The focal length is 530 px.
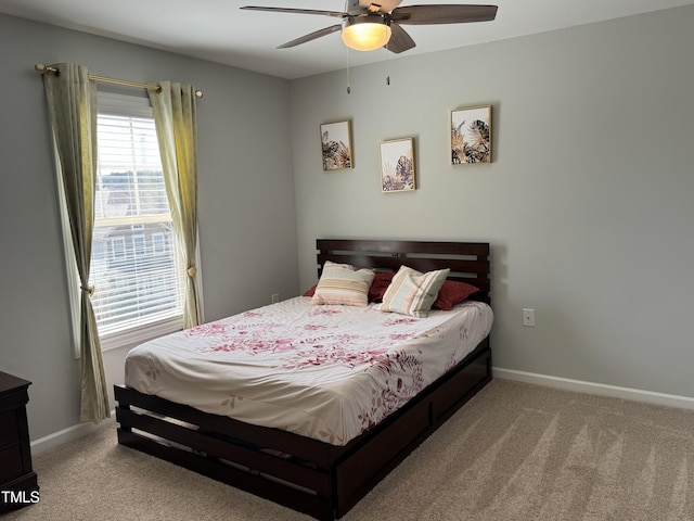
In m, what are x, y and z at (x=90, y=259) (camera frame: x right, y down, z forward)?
(-1.55, 0.00, 3.21)

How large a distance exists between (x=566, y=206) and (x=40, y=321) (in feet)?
11.0

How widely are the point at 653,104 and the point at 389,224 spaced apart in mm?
1983

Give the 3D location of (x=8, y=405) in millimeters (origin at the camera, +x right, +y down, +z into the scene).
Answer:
(-1562, 667, 2457)

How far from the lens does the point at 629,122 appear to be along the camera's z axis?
3.31 metres

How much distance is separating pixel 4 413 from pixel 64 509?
1.74 feet

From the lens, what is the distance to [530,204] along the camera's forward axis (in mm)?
3699

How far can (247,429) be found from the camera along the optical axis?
251 cm

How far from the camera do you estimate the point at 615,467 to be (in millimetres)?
2639

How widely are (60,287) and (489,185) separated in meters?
2.89

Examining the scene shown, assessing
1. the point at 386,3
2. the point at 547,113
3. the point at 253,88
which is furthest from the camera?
the point at 253,88

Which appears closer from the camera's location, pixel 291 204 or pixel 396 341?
pixel 396 341

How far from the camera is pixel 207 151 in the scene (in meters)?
4.02

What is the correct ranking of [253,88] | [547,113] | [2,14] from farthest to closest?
[253,88] > [547,113] > [2,14]

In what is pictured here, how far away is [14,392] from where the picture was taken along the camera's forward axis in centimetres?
247

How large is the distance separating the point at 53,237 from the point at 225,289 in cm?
138

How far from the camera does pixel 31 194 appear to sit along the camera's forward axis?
299 centimetres

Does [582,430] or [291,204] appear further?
[291,204]

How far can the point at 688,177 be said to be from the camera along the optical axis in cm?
315

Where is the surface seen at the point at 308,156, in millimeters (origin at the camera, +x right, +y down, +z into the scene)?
(-342, -919, 4730)

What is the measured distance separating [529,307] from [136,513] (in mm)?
2771

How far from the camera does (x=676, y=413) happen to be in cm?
324

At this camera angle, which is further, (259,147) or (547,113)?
(259,147)
